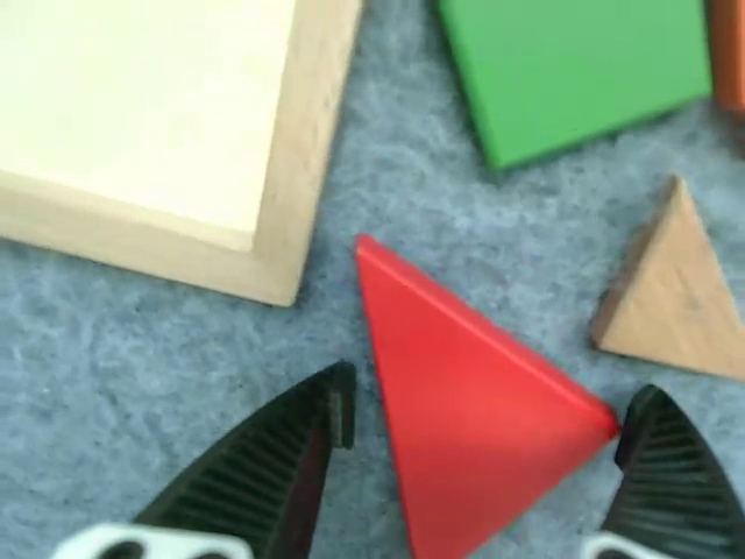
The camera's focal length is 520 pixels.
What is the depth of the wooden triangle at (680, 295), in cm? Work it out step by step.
True size ≈ 3.0 cm
Edges: (665, 364), (698, 217)
Size in pixels = √((698 - 665)² + (364 - 217)²) = 151 px
Distance from the camera = focal length · true size / size in pixels = 520 · 3.0 / 151 = 10.3 cm
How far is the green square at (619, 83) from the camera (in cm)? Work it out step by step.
True size ≈ 3.8 cm
Edges: (465, 83), (710, 83)
Size in pixels = 710 - 465 = 245 px
Distance from the camera = focal length · true size / size in pixels = 520 · 3.8 / 245 = 8.1 cm
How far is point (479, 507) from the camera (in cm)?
11.6
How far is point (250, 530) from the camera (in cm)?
7.9
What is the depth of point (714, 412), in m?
0.121
